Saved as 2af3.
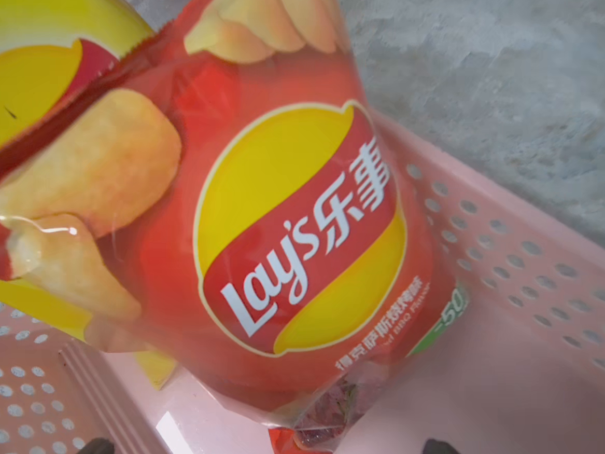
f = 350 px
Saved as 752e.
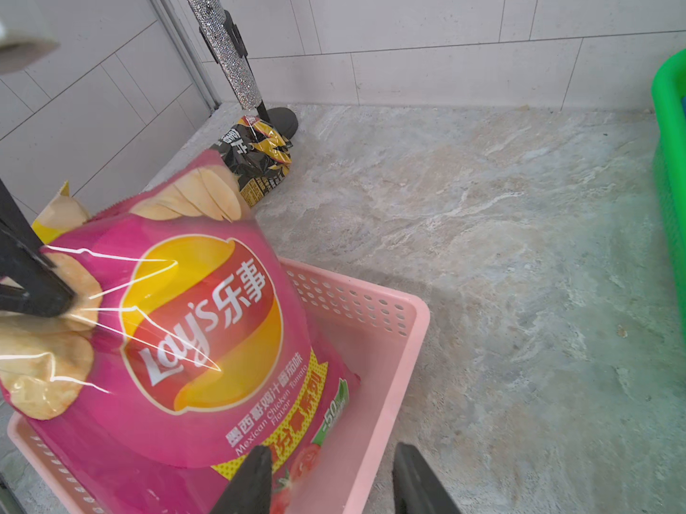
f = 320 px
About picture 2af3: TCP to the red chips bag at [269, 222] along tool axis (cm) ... 4.0
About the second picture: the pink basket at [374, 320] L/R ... right
